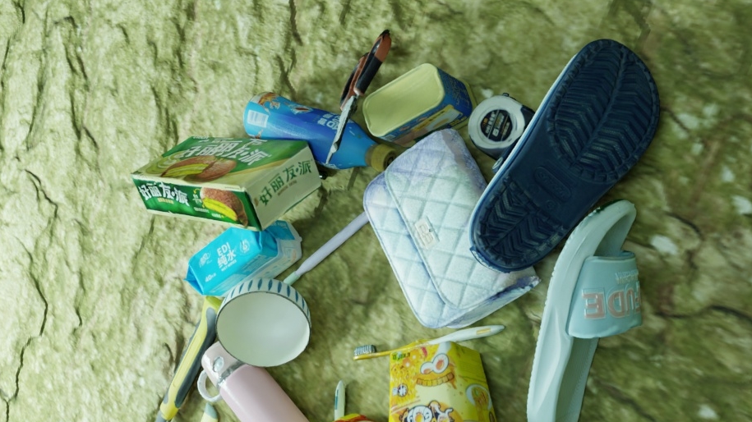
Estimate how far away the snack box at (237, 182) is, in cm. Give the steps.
Opposite edges: (130, 175), (320, 185)
True size parallel to the image plane ≈ 23.8 cm
Apparent size = √((320 - 130)² + (185 - 175)²) = 190 px
Focal length ≈ 750 px
Distance = focal length · true size / apparent size = 750 · 23.8 / 190 = 93.9 cm
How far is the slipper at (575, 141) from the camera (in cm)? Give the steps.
Opposite edges: (639, 57), (488, 267)
True size parallel to the image plane ≈ 25.4 cm
Apparent size = √((639 - 488)² + (267 - 57)²) = 259 px
Distance = focal length · true size / apparent size = 750 · 25.4 / 259 = 73.6 cm
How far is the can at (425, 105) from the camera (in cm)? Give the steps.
Opposite edges: (367, 131), (467, 85)
True size parallel to the image plane ≈ 12.1 cm
Apparent size = √((467 - 367)² + (131 - 85)²) = 110 px
Distance = focal length · true size / apparent size = 750 · 12.1 / 110 = 82.5 cm
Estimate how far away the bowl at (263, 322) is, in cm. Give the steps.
Opposite edges: (216, 323), (310, 323)
True size parallel to the image plane ≈ 11.6 cm
Apparent size = 310 - 216 = 94 px
Distance = focal length · true size / apparent size = 750 · 11.6 / 94 = 92.6 cm
